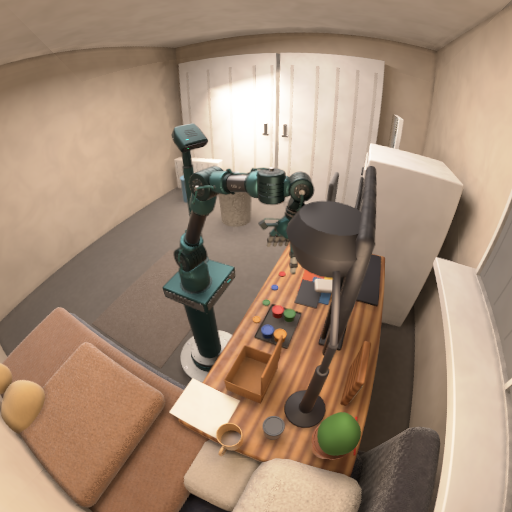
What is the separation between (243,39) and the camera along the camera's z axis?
2853mm

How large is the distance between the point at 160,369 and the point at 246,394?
115.9cm

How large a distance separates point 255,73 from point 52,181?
296.8 cm

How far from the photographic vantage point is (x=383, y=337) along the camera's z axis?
1.931 metres

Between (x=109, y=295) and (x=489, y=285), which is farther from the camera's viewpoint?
(x=109, y=295)

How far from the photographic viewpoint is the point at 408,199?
1412 millimetres

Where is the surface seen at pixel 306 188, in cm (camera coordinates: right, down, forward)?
(13.9, -18.6, 68.3)

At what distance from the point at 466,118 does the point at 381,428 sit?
2421 mm

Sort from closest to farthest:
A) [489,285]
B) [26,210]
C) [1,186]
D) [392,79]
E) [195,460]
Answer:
[195,460], [489,285], [1,186], [26,210], [392,79]

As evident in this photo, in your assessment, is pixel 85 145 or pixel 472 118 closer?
pixel 472 118

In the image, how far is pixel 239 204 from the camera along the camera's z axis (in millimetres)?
3157

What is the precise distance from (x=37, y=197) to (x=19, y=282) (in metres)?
1.024

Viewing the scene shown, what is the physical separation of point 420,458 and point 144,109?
14.897 ft

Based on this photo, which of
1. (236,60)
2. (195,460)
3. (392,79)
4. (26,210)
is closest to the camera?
(195,460)

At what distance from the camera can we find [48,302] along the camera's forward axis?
2.197 metres

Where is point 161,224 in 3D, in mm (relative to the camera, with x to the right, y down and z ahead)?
(-1332, -444, 3451)

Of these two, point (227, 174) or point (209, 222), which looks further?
point (209, 222)

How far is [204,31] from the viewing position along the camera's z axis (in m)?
2.417

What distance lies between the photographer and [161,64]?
10.351 feet

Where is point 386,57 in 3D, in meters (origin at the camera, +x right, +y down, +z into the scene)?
(1.671, -2.542, 2.307)

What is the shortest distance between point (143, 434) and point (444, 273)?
1485mm

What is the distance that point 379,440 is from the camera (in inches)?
49.28

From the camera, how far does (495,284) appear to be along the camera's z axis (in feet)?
2.575
